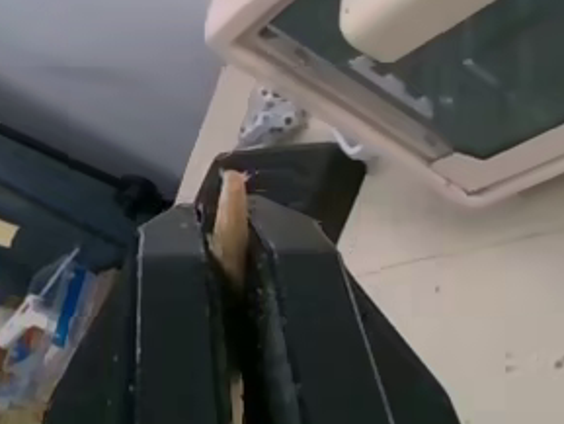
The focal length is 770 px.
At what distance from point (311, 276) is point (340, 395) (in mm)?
14

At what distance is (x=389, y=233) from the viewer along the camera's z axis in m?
0.506

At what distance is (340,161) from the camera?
555 mm

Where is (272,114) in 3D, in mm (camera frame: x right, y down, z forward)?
(-10, -85, 672)

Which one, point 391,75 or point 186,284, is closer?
point 186,284

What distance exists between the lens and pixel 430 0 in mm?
265

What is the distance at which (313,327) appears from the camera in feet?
0.232

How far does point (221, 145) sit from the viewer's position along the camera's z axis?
2.645 feet

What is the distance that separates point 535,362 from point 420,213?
5.49 inches

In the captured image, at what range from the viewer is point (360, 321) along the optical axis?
0.240 feet

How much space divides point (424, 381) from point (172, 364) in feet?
0.072

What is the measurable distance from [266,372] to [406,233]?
425 millimetres

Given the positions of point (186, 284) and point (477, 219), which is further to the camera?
point (477, 219)

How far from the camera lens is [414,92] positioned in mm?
363

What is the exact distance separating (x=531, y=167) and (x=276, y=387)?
1.075ft

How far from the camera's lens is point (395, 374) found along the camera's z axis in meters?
0.069

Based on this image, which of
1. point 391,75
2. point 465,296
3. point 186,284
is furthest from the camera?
point 465,296

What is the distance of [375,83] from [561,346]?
0.142 m

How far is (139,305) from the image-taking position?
0.071 meters

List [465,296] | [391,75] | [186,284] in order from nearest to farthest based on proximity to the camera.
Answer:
[186,284] < [391,75] < [465,296]

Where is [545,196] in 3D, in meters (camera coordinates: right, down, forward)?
(0.132, -0.009, 0.412)

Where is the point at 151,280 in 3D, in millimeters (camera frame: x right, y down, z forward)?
(-13, 7, 74)
